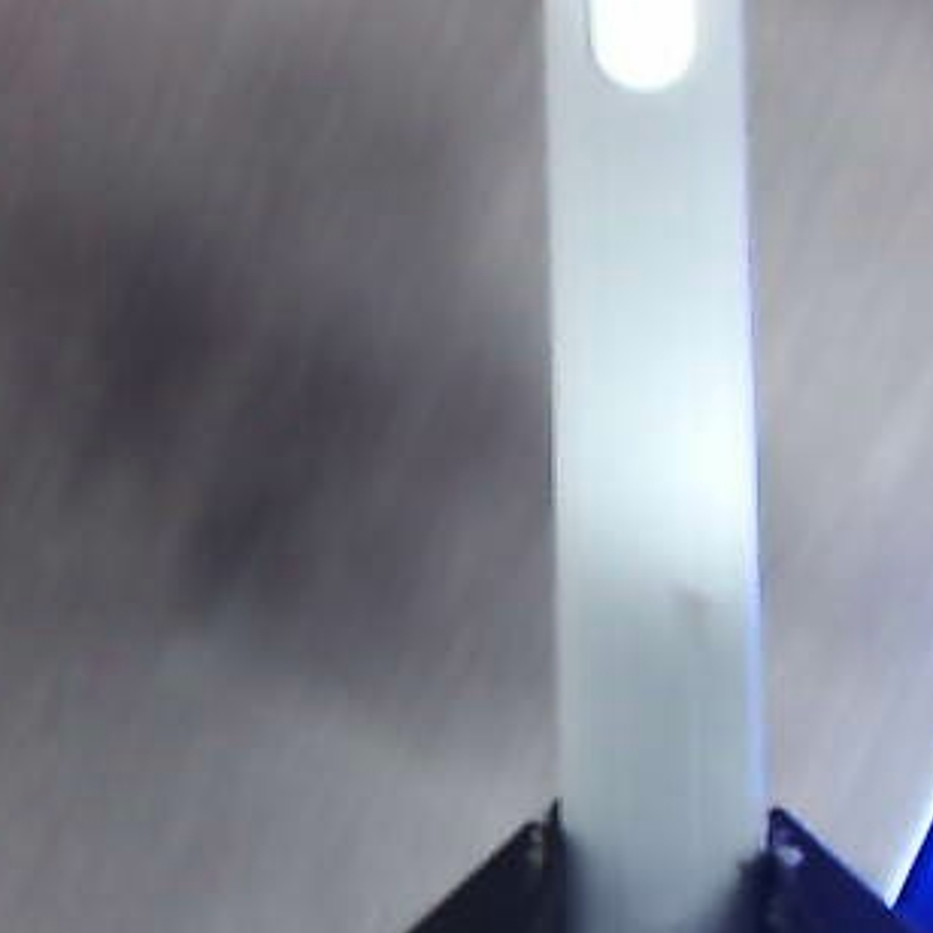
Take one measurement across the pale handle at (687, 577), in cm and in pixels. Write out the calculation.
Real size ≈ 1.7 cm
Opposite edges: (556, 579), (759, 577)
Size in the image = √((759 - 556)² + (579 - 577)²) = 203 px
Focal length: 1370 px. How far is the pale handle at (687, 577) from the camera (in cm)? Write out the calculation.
Depth = focal length × real size / size in the image = 1370 × 1.7 / 203 = 11.5 cm
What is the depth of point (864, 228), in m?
0.244
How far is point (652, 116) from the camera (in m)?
0.113
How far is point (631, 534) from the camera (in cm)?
11.4
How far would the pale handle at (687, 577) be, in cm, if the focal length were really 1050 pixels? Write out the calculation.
Depth = focal length × real size / size in the image = 1050 × 1.7 / 203 = 8.8 cm
